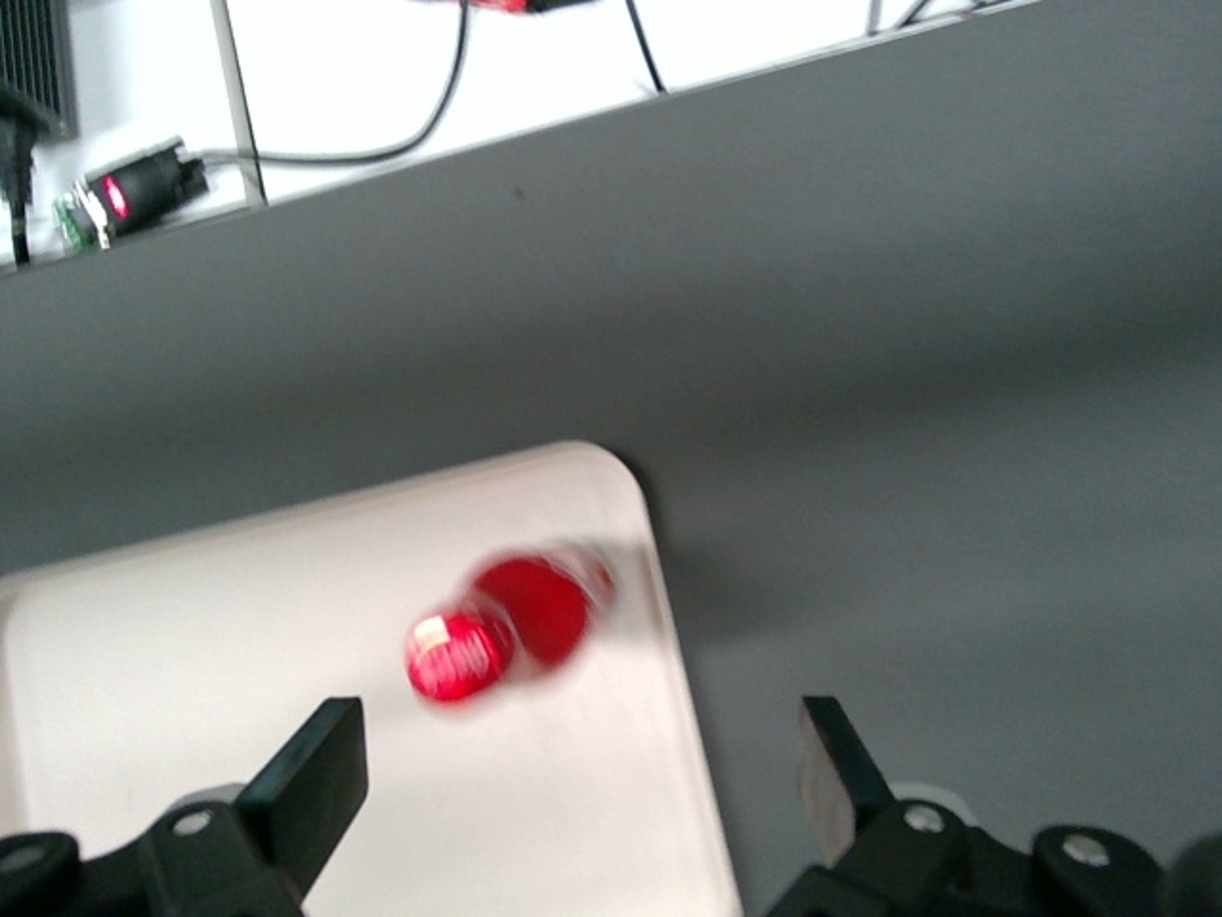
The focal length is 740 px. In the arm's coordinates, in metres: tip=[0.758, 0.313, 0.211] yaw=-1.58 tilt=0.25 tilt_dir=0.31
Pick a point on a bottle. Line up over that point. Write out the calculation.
Bottle: at (506, 627)
Spot straight below the gripper: (639, 611)
Error right in the image ≈ -0.035 m
Error up in the image ≈ 0.008 m, after correcting for the viewing angle (in raw pixels, the point is below the landing spot)
Image right, in the arm's axes = (cos(yaw), sin(yaw)) = (cos(-1.58), sin(-1.58)) = (-0.009, -1.000)
Image up, in the arm's axes = (-sin(yaw), cos(yaw)) = (1.000, -0.009)
Move = error right × image right + error up × image up = -0.035 × (-0.009, -1.000) + 0.008 × (1.000, -0.009) = (0.008, 0.035) m
Goal = tip + move = (0.758, 0.313) + (0.008, 0.035) = (0.766, 0.348) m
Distance to move = √(0.008² + 0.035²) = 0.036 m
Lined up before the move (within 0.02 m)? 0.036 ≥ 0.02, so no
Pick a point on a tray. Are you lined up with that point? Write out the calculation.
Tray: at (230, 688)
Spot straight below the gripper: (639, 611)
Error right in the image ≈ -0.220 m
Error up in the image ≈ -0.039 m
Image right, in the arm's axes = (cos(yaw), sin(yaw)) = (cos(-1.58), sin(-1.58)) = (-0.009, -1.000)
Image up, in the arm's axes = (-sin(yaw), cos(yaw)) = (1.000, -0.009)
Move = error right × image right + error up × image up = -0.220 × (-0.009, -1.000) + (-0.039) × (1.000, -0.009) = (-0.037, 0.220) m
Goal = tip + move = (0.758, 0.313) + (-0.037, 0.220) = (0.721, 0.533) m
Distance to move = √((-0.037)² + 0.220²) = 0.223 m
Lined up (within 0.02 m)? 0.223 ≥ 0.02, so no
